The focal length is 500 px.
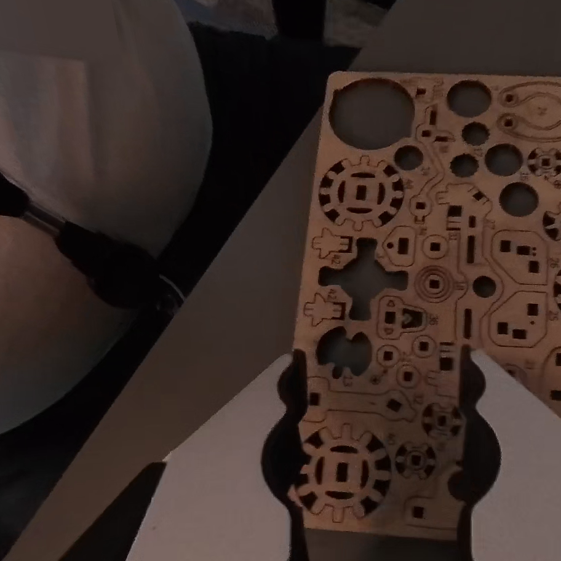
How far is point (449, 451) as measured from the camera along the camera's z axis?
137 mm

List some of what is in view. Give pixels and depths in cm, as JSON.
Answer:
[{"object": "flat laser-cut plywood parts sheet", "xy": [501, 267], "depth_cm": 15.9}]

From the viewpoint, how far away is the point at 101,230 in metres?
0.272

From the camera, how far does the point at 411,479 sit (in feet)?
0.450

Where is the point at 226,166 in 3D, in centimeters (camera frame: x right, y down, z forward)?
(-2.7, -6.6, 35.6)

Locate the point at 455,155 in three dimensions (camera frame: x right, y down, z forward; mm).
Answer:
(64, -43, 181)

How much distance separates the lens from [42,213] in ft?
0.779

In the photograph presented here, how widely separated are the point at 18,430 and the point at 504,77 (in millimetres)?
315

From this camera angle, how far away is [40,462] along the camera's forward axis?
0.318 m

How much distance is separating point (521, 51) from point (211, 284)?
145 millimetres

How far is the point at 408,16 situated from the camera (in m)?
0.215

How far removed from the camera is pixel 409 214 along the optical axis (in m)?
0.176

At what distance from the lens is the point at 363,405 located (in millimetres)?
151
